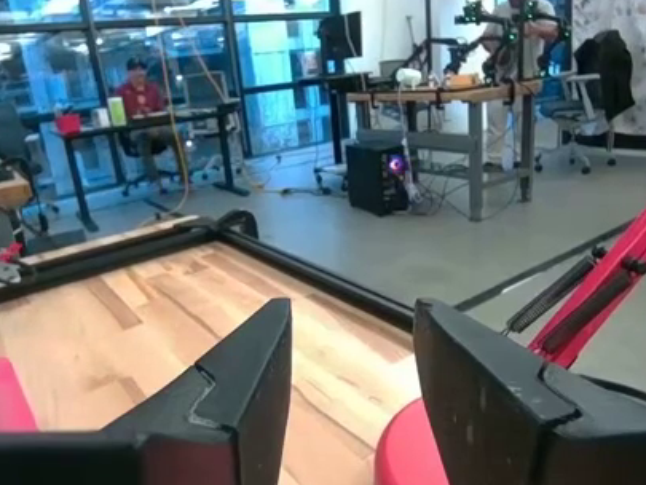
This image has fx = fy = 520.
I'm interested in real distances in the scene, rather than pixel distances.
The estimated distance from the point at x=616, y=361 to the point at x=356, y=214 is 204 cm.
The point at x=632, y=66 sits 391 cm from the camera.
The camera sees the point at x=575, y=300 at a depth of 29 cm.
